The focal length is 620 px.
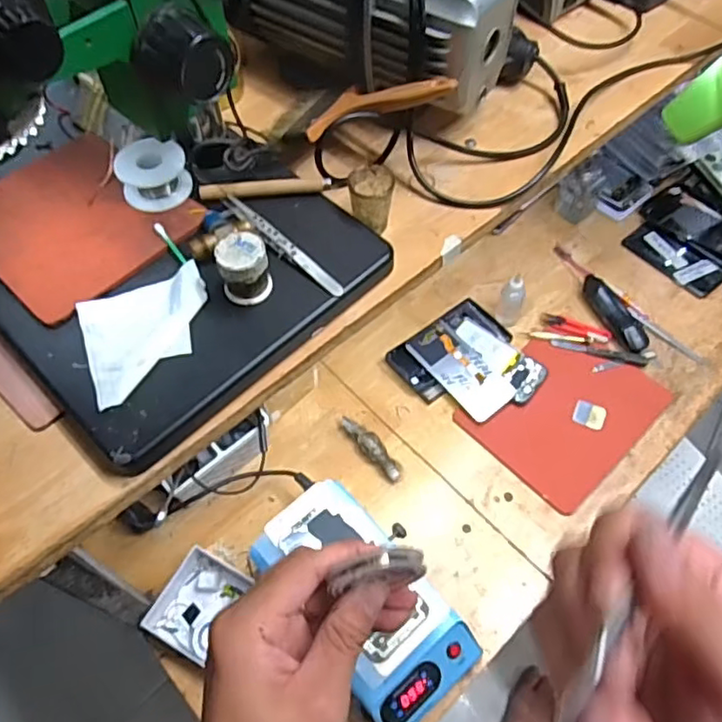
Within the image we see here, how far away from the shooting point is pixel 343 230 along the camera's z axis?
48.8 centimetres

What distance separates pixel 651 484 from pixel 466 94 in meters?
0.851

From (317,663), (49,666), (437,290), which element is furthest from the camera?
(49,666)

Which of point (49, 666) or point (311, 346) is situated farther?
point (49, 666)

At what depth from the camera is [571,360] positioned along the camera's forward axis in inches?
35.20

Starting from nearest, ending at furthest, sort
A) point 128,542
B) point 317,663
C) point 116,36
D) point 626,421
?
1. point 317,663
2. point 116,36
3. point 128,542
4. point 626,421

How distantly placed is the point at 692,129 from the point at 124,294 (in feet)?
2.226

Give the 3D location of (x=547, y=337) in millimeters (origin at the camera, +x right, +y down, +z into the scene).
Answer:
(277, -35, 916)

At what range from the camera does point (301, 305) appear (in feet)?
1.477

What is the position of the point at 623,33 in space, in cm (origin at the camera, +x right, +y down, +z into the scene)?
(27.2, -33.9, 64.0)

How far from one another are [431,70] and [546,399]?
504 millimetres

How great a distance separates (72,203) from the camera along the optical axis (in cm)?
48.9

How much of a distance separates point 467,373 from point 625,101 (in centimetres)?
39.9

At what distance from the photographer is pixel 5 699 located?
130.6 centimetres

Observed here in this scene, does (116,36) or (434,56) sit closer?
(116,36)

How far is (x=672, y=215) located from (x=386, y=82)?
0.753m

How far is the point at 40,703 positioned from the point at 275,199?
130.2cm

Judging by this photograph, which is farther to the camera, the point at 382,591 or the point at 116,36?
the point at 116,36

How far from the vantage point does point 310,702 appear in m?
0.277

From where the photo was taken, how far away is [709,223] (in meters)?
1.031

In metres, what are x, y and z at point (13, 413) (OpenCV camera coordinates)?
(-0.240, 0.036, 0.427)

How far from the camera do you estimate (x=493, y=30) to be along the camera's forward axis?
0.499 metres

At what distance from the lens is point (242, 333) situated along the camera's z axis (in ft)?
1.449
